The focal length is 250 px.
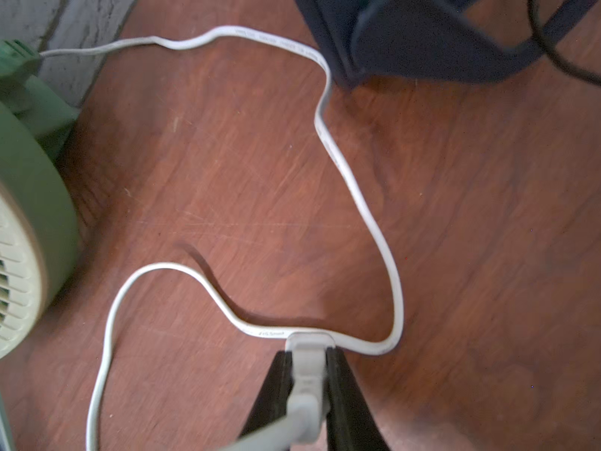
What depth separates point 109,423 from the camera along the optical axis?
0.566 ft

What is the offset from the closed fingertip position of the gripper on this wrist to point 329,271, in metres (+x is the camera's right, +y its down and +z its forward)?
(0.008, -0.030, 0.025)

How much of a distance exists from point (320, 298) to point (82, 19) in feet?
1.108

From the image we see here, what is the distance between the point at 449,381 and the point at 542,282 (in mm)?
48

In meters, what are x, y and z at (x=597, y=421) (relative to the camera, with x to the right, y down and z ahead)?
(0.096, 0.059, 0.076)

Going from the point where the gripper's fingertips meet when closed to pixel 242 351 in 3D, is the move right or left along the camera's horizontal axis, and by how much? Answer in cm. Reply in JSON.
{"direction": "left", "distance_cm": 3.7}

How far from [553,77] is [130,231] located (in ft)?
0.801

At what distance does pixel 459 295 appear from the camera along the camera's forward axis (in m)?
0.097

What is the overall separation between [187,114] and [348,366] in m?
0.174

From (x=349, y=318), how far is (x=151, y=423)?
13.9 centimetres

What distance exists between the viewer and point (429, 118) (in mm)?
109

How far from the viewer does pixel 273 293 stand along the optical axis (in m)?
0.132

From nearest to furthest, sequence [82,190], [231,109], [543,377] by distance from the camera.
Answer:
[543,377], [231,109], [82,190]

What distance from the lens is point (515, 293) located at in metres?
0.089

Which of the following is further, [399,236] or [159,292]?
[159,292]

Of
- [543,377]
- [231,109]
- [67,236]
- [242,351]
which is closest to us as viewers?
[543,377]

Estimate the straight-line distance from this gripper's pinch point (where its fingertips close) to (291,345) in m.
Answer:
0.013

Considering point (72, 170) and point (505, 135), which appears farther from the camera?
point (72, 170)

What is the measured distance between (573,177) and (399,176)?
60 millimetres

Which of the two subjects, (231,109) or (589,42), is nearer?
(589,42)

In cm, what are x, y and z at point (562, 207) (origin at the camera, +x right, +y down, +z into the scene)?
(9.5, -0.6, 8.6)

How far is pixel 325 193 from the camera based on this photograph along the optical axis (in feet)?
0.415

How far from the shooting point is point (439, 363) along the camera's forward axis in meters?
0.097

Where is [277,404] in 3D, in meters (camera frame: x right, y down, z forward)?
(-0.006, 0.046, 0.070)

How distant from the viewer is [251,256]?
0.141 meters

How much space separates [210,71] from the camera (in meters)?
0.172

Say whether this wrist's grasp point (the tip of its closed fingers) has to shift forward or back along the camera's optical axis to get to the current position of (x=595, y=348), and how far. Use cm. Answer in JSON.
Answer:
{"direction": "back", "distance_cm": 1.7}
